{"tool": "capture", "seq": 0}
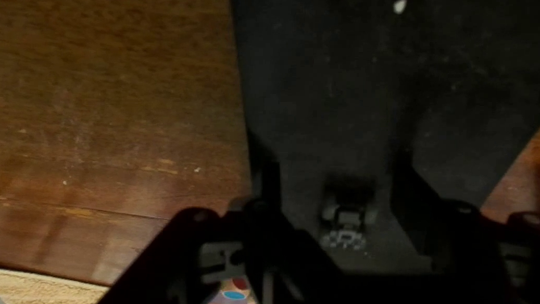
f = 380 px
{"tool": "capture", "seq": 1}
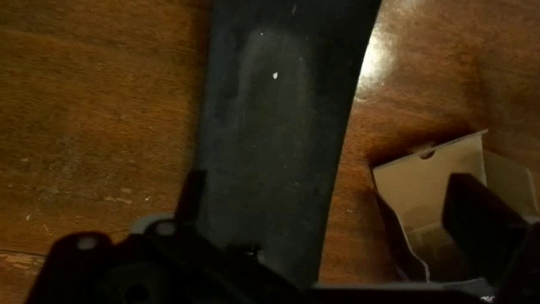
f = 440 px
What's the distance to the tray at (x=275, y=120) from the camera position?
302 millimetres

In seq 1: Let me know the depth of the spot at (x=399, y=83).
321 millimetres

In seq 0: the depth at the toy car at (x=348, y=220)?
195 millimetres

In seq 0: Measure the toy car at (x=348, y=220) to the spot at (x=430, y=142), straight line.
59 millimetres

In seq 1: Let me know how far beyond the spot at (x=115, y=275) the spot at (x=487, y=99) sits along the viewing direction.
230 millimetres

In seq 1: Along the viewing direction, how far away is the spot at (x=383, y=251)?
365 millimetres

